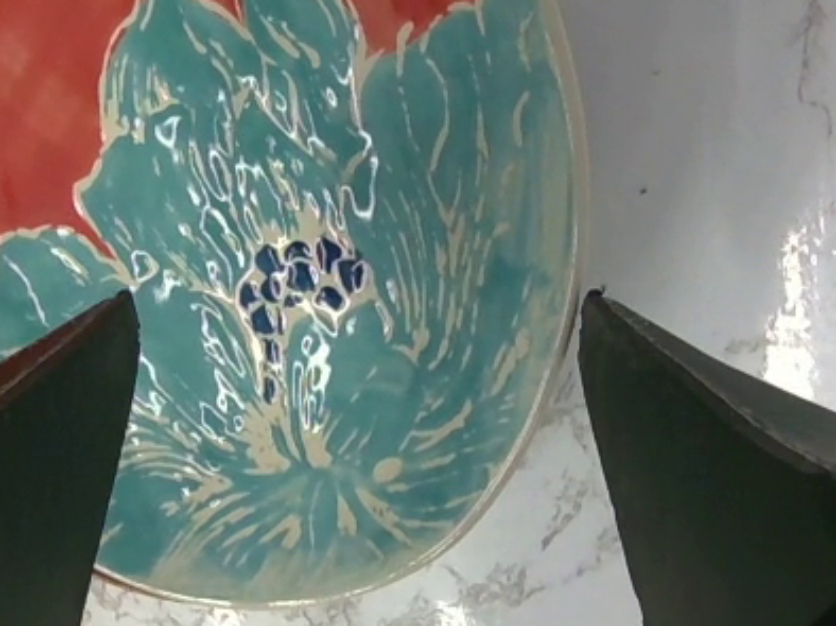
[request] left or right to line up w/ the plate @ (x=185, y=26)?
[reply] left
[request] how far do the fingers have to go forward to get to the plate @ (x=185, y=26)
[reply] approx. 7 cm
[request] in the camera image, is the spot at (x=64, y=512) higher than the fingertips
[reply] no
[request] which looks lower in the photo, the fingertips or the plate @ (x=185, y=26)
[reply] the fingertips
